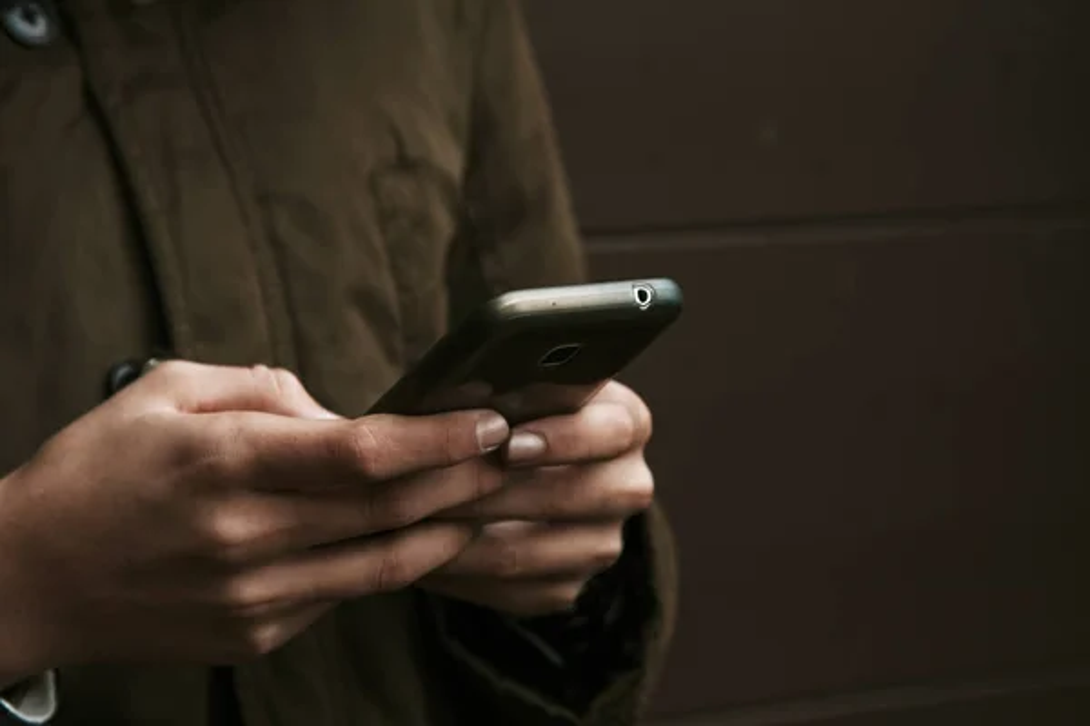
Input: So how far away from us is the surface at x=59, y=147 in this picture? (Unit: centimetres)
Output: 74.2 centimetres
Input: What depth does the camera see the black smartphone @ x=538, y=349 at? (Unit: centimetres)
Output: 62.3 centimetres
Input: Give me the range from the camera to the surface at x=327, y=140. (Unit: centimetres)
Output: 81.3 centimetres
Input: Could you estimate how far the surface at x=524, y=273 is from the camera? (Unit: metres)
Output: 0.888 metres
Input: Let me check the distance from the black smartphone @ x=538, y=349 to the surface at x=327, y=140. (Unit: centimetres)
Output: 22.8 centimetres
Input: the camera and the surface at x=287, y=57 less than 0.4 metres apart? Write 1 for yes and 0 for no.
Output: 0
